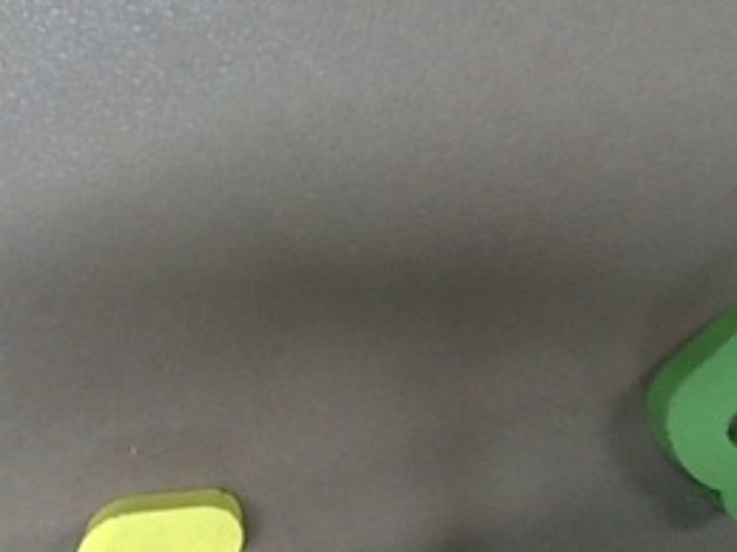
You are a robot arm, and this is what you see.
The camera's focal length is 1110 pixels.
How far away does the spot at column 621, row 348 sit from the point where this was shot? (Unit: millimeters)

Roughly 161 mm

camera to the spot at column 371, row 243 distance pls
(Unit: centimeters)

Roughly 15.5 cm

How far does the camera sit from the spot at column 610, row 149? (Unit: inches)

Roughly 6.2 in

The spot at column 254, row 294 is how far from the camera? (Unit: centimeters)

Roughly 15.4 cm

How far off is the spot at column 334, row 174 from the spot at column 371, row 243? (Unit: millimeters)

Roughly 11 mm

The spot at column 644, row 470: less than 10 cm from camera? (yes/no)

No

